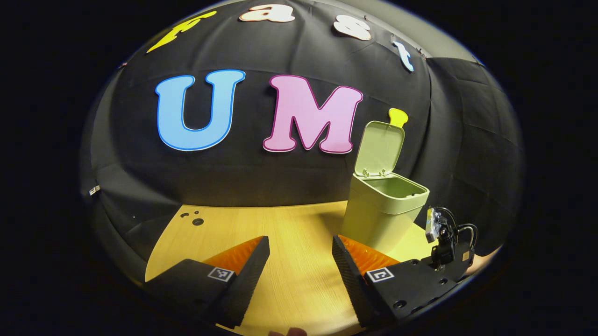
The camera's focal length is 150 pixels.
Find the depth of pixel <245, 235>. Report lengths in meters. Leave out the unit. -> 0.46
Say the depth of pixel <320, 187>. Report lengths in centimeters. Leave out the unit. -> 64
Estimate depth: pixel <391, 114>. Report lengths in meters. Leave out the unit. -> 0.58
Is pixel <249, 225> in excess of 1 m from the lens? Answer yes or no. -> No.
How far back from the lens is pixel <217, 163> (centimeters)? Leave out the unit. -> 47
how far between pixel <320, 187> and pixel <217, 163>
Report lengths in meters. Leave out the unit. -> 0.43
